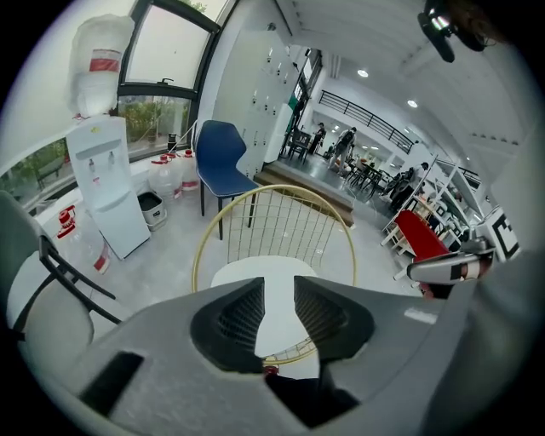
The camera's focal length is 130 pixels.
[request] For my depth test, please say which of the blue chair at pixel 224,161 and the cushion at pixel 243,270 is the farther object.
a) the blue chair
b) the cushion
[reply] a
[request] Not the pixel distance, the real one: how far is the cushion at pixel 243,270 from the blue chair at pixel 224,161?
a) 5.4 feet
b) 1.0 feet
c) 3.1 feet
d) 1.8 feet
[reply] c
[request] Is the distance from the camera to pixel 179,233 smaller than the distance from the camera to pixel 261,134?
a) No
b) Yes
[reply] b
